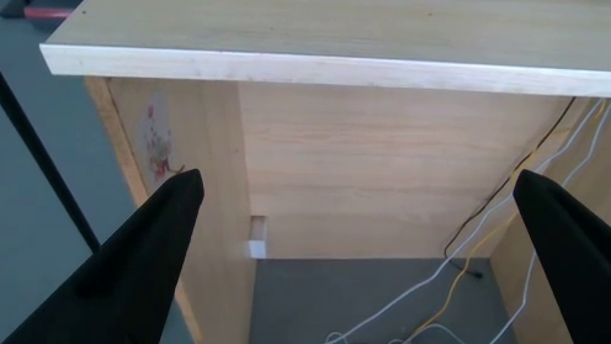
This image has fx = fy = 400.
Is it the case that pixel column 9, row 239 is closer to the camera than pixel column 606, row 26? (Y/N) -> N
Depth to pixel column 598, row 31, please. Measure in centimeters. -> ~27.9 centimeters
Let me know the depth of pixel column 400, row 37. Measure in centimeters. -> ~25.9 centimeters
quick q: pixel column 610, row 120 farther from cam than pixel column 531, row 291? (Y/N) -> N
What's the depth to pixel column 319, row 16 in centimeters? -> ~27.2 centimeters
How far apart are pixel column 598, row 31 and pixel column 606, row 26 in real space, point to point in centimeters? -> ~1.3 centimeters
I'd like to know the distance between pixel column 531, row 291 and pixel column 319, row 16. Measure in centimeters. -> ~101.1 centimeters
